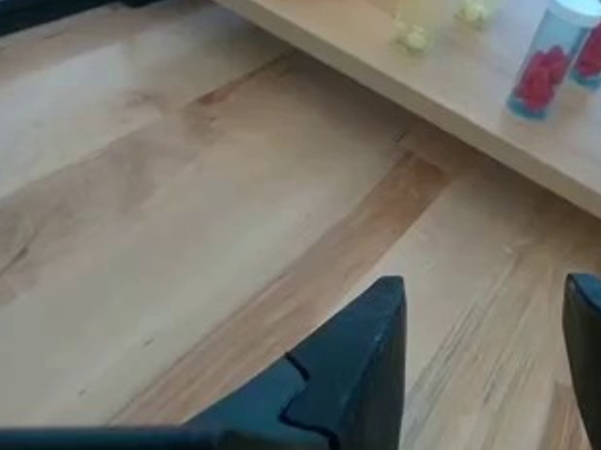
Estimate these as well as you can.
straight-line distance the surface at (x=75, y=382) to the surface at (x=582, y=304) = 0.173 m
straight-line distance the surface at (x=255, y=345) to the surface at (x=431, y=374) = 0.065 m
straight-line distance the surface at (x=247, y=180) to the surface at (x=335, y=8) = 0.111 m
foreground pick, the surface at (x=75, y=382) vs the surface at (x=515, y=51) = the surface at (x=75, y=382)
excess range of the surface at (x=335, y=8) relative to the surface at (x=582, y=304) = 0.246 m
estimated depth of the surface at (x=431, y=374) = 0.235 m
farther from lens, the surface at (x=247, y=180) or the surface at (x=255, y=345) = the surface at (x=247, y=180)
